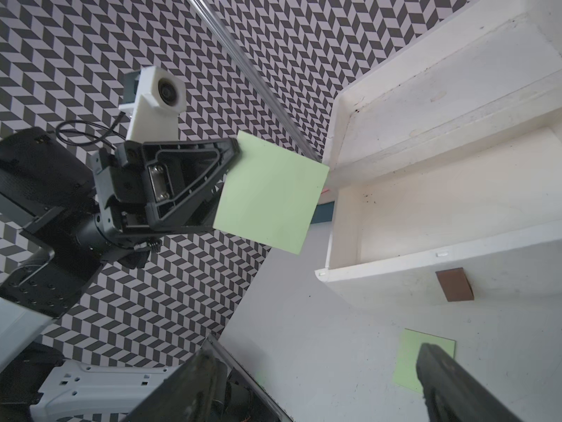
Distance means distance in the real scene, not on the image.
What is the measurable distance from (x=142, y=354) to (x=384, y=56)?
943mm

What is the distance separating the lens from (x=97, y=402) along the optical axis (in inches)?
14.17

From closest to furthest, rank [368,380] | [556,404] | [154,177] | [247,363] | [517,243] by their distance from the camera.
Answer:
1. [517,243]
2. [154,177]
3. [556,404]
4. [368,380]
5. [247,363]

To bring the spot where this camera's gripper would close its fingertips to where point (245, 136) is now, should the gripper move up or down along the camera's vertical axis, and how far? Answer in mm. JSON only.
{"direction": "up", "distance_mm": 107}

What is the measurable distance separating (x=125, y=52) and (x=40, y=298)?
0.597m

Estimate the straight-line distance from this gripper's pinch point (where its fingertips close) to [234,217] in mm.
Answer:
123

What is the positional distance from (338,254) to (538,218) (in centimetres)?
17.7

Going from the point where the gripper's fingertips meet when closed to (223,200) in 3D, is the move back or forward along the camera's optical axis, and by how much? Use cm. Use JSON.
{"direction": "forward", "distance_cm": 10.2}

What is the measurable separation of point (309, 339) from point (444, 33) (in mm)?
506

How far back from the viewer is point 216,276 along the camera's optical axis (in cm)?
76.7

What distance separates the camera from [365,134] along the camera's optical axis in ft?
1.085

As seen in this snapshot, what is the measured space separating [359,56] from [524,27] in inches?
16.13

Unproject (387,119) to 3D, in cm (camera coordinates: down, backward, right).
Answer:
(-11.5, -31.4, 14.5)

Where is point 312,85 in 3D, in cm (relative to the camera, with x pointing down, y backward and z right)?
(-36.1, -73.8, 10.0)

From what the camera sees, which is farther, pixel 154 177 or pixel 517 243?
pixel 154 177

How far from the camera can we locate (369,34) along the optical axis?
55.4 centimetres

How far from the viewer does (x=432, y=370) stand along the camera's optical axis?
7.8 centimetres

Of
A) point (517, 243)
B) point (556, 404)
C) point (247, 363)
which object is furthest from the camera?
point (247, 363)

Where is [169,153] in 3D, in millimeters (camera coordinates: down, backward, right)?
(-44, -200, -91)

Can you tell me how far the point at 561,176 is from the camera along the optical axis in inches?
7.69

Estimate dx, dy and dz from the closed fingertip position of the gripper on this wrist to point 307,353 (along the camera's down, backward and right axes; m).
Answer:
(0.203, -0.353, 0.043)

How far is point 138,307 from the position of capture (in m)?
0.633

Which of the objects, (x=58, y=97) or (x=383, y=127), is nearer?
(x=383, y=127)

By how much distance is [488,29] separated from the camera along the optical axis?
273 millimetres

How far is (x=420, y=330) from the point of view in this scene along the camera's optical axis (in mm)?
344

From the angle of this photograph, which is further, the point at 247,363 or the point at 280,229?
the point at 247,363

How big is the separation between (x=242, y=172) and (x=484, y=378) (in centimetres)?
36.4
